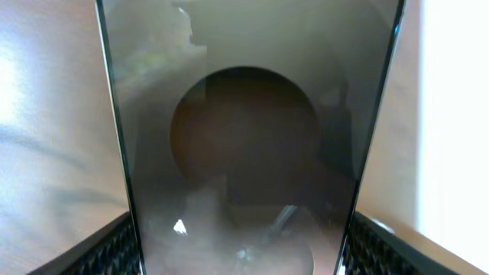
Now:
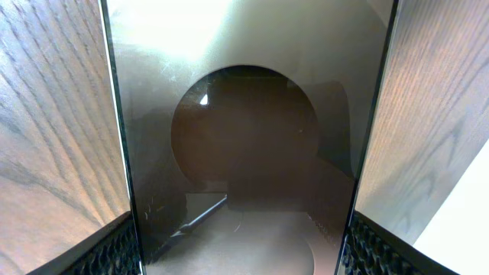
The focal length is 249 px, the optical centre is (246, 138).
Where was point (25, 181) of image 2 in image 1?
[104, 201]
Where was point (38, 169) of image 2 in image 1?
[109, 189]
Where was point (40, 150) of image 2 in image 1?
[105, 174]
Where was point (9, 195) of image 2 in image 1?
[98, 215]
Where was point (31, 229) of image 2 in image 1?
hidden
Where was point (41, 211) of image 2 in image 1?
hidden
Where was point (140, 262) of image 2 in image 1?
on the gripper
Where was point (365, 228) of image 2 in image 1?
on the gripper
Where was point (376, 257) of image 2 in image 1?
on the gripper
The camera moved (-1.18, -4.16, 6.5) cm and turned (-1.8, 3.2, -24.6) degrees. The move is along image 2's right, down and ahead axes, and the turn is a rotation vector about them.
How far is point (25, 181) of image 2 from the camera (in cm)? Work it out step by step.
Same point in image 1: (104, 201)
Lens distortion: small
With the camera's turn undone = (104, 201) rotated by (1.8, -3.2, 24.6) degrees = (74, 125)
Disparity in y = 125 - 181 = -56 px
Pixels from centre = 125 - 138 = -13 px
Depth = (focal length * move down - pixels from centre * move ahead) / disparity = (249 * (-4.16) - (-13) * 6.5) / (-56) = (-1035.84 - (-84.5)) / (-56) = -951.34 / (-56) = 17.0 cm
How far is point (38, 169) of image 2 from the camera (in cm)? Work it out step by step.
Same point in image 1: (109, 189)
Lens distortion: small
With the camera's turn undone = (109, 189) rotated by (1.8, -3.2, 24.6) degrees = (83, 116)
Disparity in y = 116 - 169 = -53 px
Pixels from centre = 116 - 138 = -22 px
Depth = (focal length * move down - pixels from centre * move ahead) / disparity = (249 * (-4.16) - (-22) * 6.5) / (-53) = (-1035.84 - (-143)) / (-53) = -892.84 / (-53) = 16.8 cm
